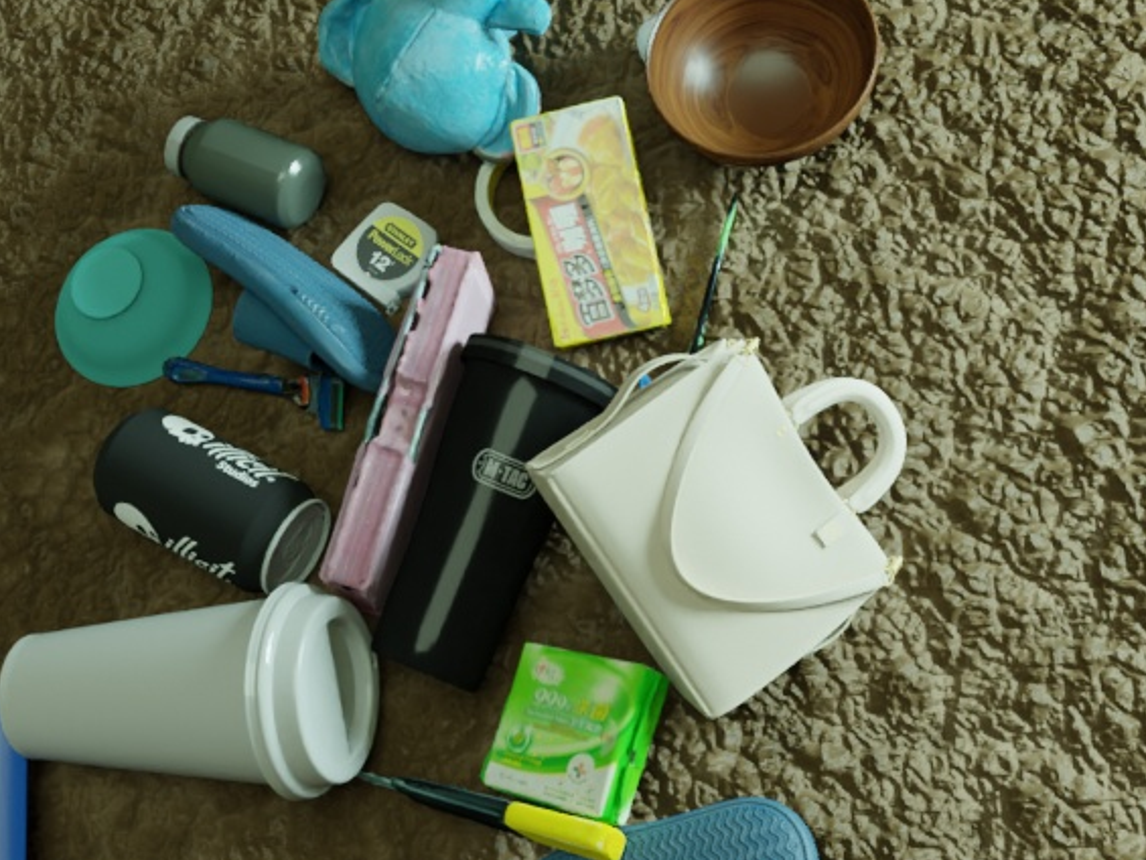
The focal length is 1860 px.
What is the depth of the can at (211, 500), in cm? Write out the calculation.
Edge pixels: (102, 442), (319, 560)
True size parallel to the image plane ≈ 16.2 cm
Size in the image = √((319 - 102)² + (560 - 442)²) = 247 px
Depth = focal length · true size / size in the image = 1860 · 16.2 / 247 = 122.0 cm
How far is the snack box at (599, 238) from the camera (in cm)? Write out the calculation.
Edge pixels: (563, 109), (612, 338)
True size parallel to the image plane ≈ 15.3 cm
Size in the image = √((612 - 563)² + (338 - 109)²) = 234 px
Depth = focal length · true size / size in the image = 1860 · 15.3 / 234 = 121.6 cm
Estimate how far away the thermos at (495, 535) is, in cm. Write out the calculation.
Edge pixels: (547, 352), (405, 666)
True size parallel to the image plane ≈ 21.5 cm
Size in the image = √((547 - 405)² + (666 - 352)²) = 345 px
Depth = focal length · true size / size in the image = 1860 · 21.5 / 345 = 115.9 cm
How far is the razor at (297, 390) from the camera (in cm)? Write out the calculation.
Edge pixels: (164, 363), (344, 419)
True size parallel to the image plane ≈ 12.9 cm
Size in the image = √((344 - 164)² + (419 - 363)²) = 189 px
Depth = focal length · true size / size in the image = 1860 · 12.9 / 189 = 127.0 cm
